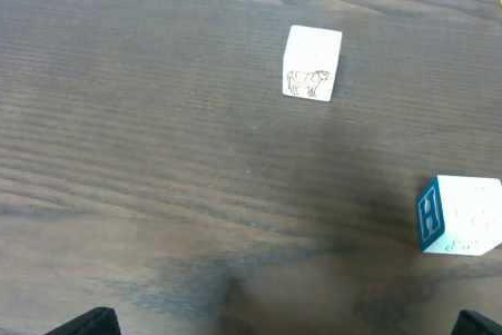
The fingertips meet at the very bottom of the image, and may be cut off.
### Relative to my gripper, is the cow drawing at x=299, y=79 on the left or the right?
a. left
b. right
b. right

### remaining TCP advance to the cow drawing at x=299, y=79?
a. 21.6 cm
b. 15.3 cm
b. 15.3 cm

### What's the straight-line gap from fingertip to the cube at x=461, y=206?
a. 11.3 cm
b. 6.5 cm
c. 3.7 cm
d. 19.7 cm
a. 11.3 cm

